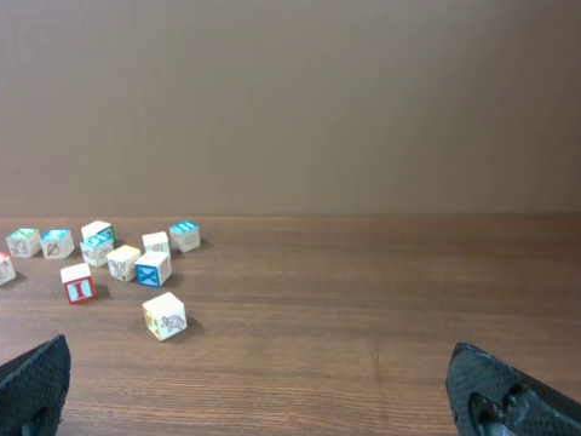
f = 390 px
Hey, is the cream cube near <124, 256> within 12 inches of your fingertips right now?
(A) Yes
(B) No
(B)

